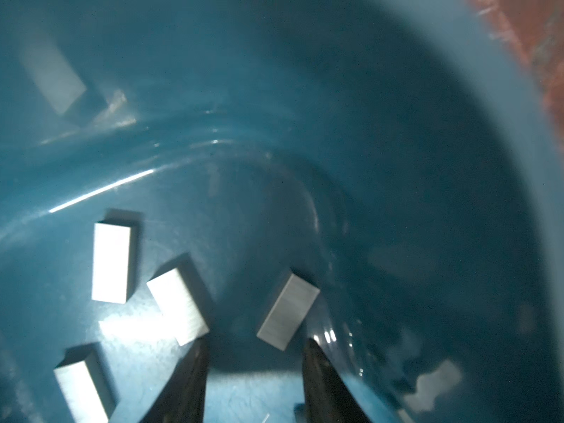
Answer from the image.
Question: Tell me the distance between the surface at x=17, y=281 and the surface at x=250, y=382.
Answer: Approx. 0.097 m

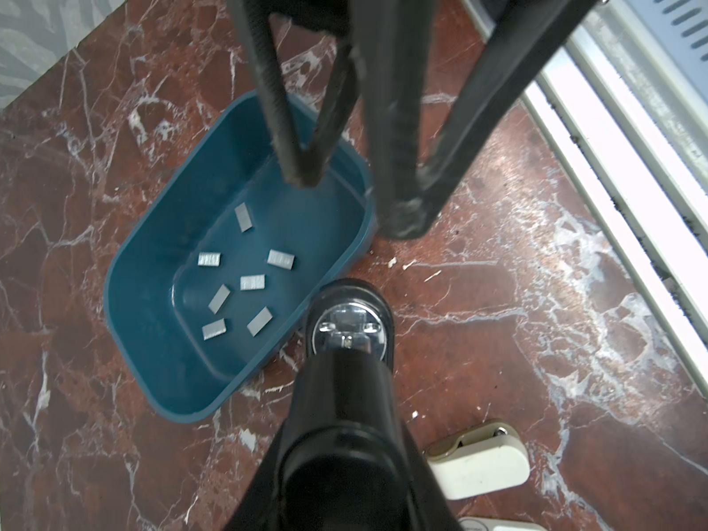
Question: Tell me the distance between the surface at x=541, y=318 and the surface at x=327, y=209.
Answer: Approx. 0.195 m

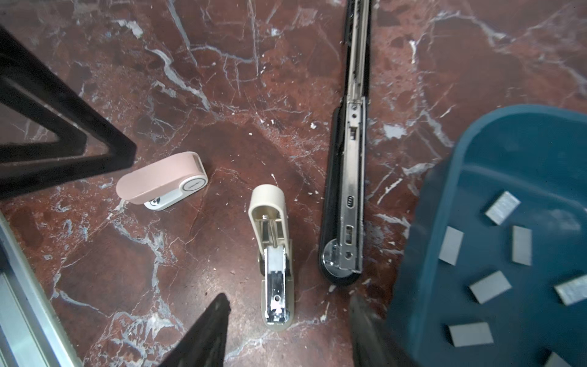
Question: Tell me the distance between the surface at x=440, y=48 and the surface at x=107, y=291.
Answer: Approx. 0.401 m

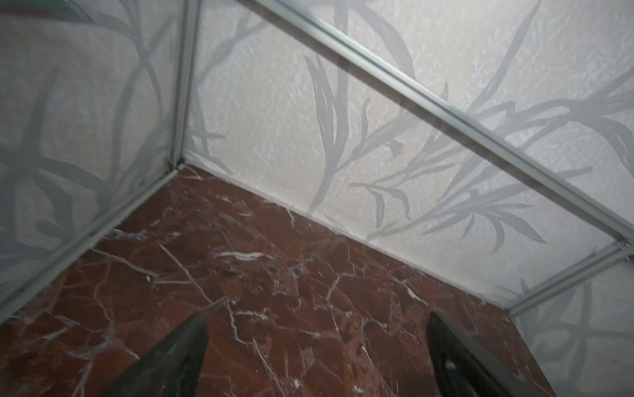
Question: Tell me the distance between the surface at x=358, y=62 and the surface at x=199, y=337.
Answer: Approx. 0.470 m

